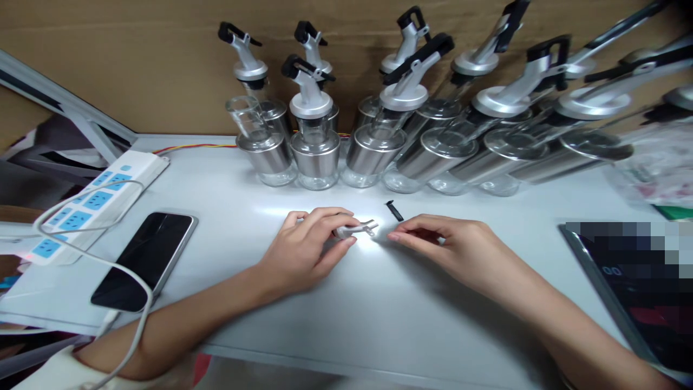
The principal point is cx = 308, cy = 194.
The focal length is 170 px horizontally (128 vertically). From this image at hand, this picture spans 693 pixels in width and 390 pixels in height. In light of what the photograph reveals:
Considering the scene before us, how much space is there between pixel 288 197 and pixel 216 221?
118 millimetres

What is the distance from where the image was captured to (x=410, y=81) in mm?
117

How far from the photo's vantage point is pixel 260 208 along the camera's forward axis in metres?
0.26

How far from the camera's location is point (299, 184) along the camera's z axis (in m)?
0.27

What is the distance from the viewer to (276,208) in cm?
25.9

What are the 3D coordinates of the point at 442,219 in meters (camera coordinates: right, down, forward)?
(0.131, 0.033, 0.167)

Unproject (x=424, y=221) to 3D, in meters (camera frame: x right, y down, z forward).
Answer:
(0.117, 0.036, 0.174)

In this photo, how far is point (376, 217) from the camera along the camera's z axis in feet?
0.78

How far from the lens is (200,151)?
318 mm

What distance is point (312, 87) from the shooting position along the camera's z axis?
0.12 m

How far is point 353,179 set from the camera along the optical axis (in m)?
0.27

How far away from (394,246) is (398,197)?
90mm

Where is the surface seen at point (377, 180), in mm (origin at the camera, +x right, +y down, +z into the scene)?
(104, -28, 262)

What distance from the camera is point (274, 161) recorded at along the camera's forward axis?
21.8cm

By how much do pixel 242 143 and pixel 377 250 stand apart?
9.34 inches
